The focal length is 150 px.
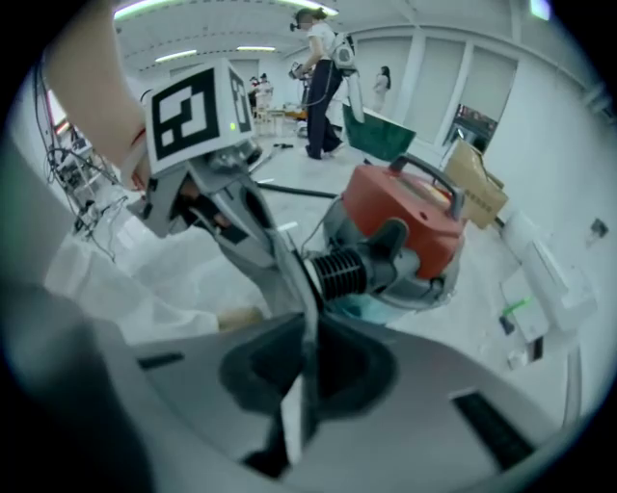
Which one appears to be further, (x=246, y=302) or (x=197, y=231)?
(x=197, y=231)

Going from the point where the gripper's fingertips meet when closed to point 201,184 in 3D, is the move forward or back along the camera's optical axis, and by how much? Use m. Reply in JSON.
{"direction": "back", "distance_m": 0.023}

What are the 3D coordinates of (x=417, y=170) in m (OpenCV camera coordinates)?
(1.625, -1.109, 1.817)

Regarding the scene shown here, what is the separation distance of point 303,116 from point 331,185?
4.226 meters

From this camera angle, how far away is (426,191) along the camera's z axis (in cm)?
20.2

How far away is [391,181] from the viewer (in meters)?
0.185

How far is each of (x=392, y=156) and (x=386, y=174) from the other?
2.124 m

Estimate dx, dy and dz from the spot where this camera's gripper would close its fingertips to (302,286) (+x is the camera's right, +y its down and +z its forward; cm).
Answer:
(-0.4, -0.8, 3.6)

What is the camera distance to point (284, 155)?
1.437 m

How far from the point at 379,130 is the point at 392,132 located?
18.9cm

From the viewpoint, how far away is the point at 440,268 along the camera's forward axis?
0.521 ft

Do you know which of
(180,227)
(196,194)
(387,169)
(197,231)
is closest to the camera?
(196,194)

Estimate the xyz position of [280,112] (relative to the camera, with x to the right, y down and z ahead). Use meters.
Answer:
(-0.539, -2.145, 1.872)

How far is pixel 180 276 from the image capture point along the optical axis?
0.486 metres

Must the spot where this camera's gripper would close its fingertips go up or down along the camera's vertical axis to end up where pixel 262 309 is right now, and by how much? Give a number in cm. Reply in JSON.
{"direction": "down", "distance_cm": 18.6}

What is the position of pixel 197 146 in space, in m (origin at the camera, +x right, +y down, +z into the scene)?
(-0.073, -0.060, 0.067)

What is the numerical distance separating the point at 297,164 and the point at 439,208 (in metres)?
1.371

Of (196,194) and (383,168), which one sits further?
(383,168)

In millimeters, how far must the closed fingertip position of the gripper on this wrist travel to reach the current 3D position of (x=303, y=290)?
35

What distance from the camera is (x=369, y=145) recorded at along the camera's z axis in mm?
1799

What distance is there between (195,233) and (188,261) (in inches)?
6.77

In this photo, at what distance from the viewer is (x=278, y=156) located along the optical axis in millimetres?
1406

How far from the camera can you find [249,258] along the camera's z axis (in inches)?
5.57

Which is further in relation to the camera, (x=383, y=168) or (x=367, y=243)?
(x=383, y=168)

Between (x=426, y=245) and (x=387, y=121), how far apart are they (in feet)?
6.902

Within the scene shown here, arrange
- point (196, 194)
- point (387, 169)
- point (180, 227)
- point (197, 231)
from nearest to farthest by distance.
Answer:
1. point (196, 194)
2. point (180, 227)
3. point (387, 169)
4. point (197, 231)

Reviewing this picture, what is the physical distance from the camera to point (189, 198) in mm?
102
